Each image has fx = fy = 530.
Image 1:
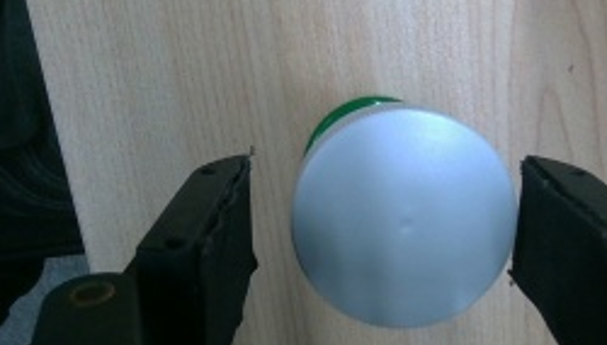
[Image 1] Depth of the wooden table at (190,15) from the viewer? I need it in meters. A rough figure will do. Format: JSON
{"answer_m": 0.14}
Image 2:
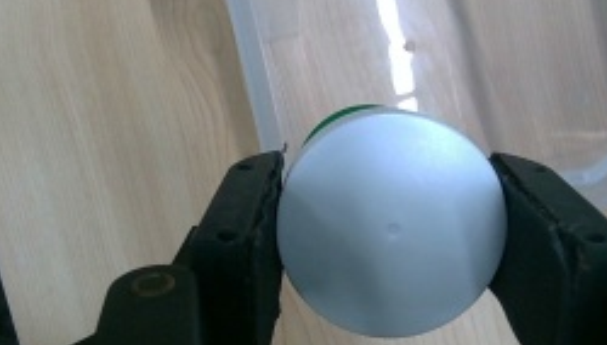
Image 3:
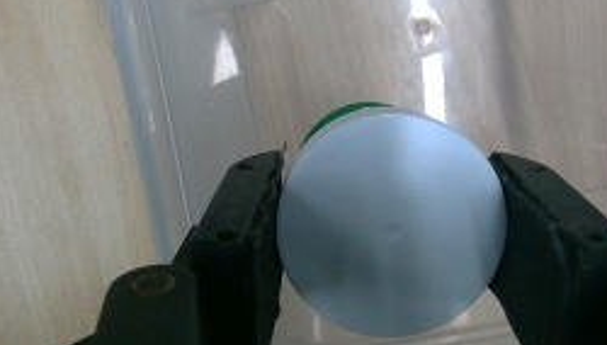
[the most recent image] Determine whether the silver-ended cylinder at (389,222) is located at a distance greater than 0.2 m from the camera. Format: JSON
{"answer": false}
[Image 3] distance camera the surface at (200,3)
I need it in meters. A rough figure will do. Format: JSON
{"answer_m": 0.19}
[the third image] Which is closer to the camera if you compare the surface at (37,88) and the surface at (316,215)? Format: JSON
{"answer": "surface at (316,215)"}
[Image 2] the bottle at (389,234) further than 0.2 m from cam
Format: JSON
{"answer": false}
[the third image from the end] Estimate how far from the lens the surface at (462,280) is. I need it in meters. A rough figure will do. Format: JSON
{"answer_m": 0.09}
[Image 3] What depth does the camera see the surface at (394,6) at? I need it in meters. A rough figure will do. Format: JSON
{"answer_m": 0.19}
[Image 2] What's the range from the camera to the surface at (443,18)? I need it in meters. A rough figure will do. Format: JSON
{"answer_m": 0.26}
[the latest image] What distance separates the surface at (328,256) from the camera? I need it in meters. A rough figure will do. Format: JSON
{"answer_m": 0.09}
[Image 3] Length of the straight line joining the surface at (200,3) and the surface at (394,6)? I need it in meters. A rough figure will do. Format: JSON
{"answer_m": 0.07}
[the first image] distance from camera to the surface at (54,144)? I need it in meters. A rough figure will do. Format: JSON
{"answer_m": 0.27}
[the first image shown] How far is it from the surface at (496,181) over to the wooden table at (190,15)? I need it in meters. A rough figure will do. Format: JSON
{"answer_m": 0.09}
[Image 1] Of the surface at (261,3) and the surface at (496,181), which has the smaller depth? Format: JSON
{"answer": "surface at (496,181)"}
